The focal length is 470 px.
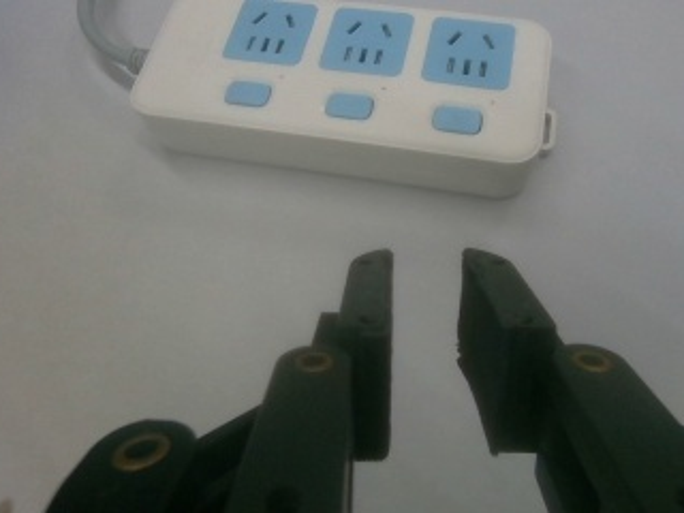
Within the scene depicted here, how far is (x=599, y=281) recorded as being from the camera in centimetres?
17.0

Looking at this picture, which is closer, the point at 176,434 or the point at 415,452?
the point at 176,434

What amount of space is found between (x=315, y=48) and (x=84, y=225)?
12.6 cm

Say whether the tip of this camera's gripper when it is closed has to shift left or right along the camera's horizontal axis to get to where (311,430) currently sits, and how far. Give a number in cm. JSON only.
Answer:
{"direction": "left", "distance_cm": 2.3}

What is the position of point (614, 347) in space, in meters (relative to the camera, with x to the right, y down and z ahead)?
(0.100, 0.033, 0.161)

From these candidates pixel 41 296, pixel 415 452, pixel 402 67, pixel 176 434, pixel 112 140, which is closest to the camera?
pixel 176 434

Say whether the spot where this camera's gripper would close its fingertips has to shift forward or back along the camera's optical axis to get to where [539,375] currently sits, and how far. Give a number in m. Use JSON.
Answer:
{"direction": "back", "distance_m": 0.040}

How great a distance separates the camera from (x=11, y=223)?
219mm

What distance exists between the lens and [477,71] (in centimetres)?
17.7

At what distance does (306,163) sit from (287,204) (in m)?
0.019

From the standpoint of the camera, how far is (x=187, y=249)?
0.202 meters

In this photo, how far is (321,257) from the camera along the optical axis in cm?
19.1

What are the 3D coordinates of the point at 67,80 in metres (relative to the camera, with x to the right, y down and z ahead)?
(-0.137, -0.089, 0.246)

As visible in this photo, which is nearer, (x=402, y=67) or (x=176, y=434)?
(x=176, y=434)

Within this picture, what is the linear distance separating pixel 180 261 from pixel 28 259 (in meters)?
0.068

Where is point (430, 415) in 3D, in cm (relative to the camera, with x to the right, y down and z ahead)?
(3.2, 5.7, 16.3)

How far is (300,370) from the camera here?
0.070 m

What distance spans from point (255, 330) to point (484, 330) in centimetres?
12.0

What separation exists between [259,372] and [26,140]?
0.543ft

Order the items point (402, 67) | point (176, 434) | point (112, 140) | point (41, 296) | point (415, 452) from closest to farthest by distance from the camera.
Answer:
point (176, 434)
point (415, 452)
point (402, 67)
point (41, 296)
point (112, 140)

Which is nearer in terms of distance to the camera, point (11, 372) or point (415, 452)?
point (415, 452)

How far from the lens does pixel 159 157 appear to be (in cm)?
22.1

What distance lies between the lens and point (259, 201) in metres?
0.204

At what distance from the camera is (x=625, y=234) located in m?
0.175

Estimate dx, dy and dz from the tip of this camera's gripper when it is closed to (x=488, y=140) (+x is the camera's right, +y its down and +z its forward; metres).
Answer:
(0.034, -0.049, 0.055)

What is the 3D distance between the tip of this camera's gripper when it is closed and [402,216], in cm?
8.4

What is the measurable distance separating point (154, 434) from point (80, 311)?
15.8cm
